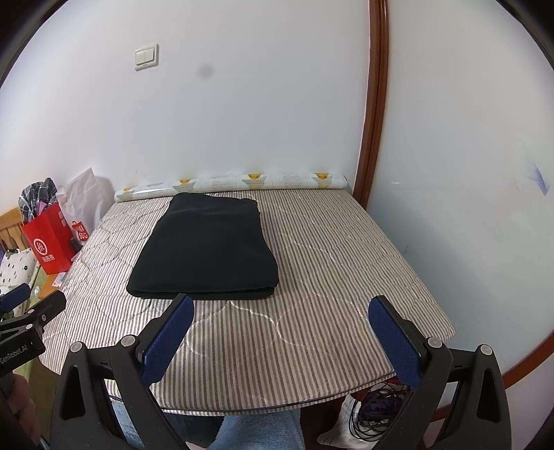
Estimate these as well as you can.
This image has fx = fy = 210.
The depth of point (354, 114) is 0.70 m.
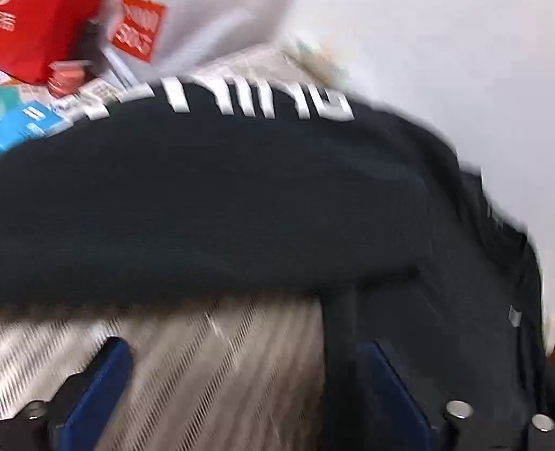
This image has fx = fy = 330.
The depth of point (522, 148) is 0.44 m.
